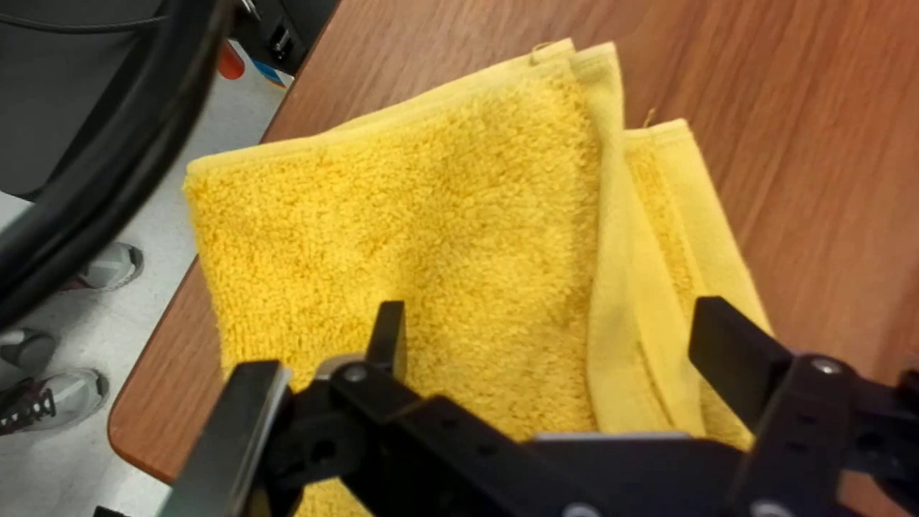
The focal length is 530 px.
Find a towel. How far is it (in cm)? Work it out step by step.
Position in the image: (479, 205)
Edge pixels: (194, 228), (736, 246)
Size in pixels = √((736 - 194)² + (246 - 228)²) = 542 px
Physical size ≈ 18.8 cm
Depth = focal length · physical size / size in pixels = 530 · 18.8 / 542 = 18.4 cm
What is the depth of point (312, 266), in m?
0.184
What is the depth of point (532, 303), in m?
0.176
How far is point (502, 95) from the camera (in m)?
0.181
